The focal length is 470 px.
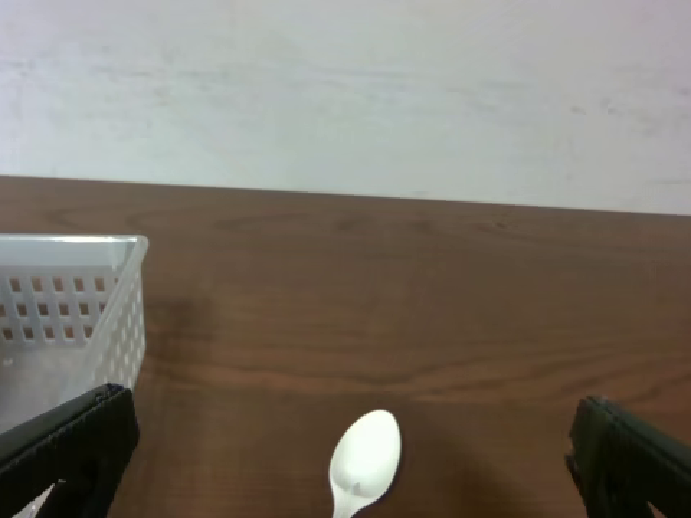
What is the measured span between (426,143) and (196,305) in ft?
1.130

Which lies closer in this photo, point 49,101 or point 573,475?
point 573,475

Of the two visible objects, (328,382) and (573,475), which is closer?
(573,475)

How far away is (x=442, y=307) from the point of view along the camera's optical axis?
0.424m

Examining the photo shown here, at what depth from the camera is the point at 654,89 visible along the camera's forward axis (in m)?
0.546

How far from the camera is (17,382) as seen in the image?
0.316m

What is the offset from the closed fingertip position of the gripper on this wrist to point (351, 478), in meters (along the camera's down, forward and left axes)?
(0.093, 0.175, -0.003)

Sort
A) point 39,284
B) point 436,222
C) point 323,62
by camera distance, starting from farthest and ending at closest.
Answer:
point 436,222 → point 323,62 → point 39,284

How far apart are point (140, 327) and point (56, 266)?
69 millimetres

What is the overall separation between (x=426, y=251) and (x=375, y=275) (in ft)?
0.265

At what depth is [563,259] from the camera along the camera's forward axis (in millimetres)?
513

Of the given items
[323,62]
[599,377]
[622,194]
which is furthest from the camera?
[622,194]

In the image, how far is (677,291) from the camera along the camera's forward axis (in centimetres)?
47.1

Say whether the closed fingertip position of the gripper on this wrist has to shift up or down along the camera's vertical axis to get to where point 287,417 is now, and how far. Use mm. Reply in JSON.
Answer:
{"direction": "down", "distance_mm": 71}

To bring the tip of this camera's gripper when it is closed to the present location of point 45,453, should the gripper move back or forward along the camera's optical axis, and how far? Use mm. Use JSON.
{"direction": "back", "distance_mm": 25}

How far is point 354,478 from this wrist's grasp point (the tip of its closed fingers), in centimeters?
19.8

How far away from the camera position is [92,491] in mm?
83

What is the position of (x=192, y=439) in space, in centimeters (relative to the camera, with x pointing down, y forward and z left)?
(11.3, 29.3, 9.6)

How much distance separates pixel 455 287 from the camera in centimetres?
45.6

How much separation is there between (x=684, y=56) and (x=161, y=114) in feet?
2.017

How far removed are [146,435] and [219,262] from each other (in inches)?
8.08

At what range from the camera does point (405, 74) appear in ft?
1.768

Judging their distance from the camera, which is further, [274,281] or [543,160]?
[543,160]

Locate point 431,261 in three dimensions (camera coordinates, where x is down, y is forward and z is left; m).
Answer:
(0.002, 0.494, -0.091)

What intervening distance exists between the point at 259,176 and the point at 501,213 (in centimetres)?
31.7

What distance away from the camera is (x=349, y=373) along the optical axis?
0.349 metres

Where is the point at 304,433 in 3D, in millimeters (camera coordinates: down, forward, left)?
(112, 300, 26)
